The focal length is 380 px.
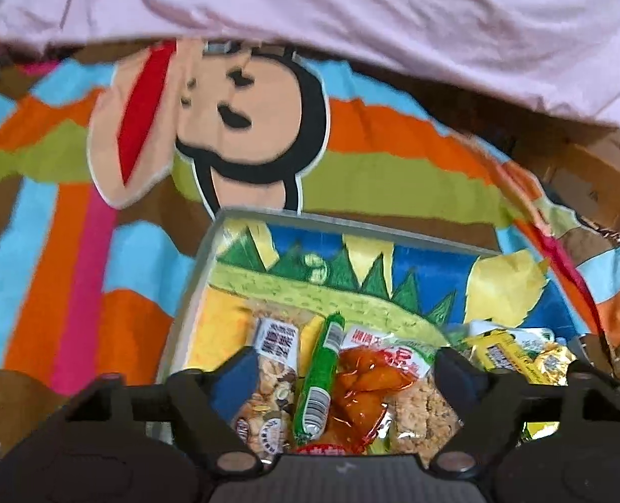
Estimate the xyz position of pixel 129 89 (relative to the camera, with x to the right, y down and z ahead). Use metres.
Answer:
(-0.224, -0.198, 0.389)

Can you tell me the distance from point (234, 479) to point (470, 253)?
1.232 ft

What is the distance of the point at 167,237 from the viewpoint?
0.295 m

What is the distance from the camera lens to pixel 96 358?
8.37 inches

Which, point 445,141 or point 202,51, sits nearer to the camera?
point 202,51

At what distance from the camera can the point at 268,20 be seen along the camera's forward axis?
0.475 meters

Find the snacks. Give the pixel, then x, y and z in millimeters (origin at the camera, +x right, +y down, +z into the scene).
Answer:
(344, 387), at (22, 90, 234)

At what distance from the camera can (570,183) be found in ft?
1.859

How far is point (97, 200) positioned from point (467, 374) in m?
0.334

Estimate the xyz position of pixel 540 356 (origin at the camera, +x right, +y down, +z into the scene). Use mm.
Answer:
(207, 95, 281)

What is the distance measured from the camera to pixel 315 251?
1.211ft

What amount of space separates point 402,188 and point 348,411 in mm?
289

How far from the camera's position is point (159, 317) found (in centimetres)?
25.3

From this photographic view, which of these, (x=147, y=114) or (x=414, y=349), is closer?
(x=414, y=349)

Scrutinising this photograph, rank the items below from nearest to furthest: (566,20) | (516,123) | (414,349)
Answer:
(414,349), (566,20), (516,123)

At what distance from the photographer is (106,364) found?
20.9 centimetres

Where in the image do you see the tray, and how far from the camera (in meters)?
[193, 277], 0.284 meters

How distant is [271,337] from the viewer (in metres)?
0.252

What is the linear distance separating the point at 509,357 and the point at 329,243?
20.3 centimetres
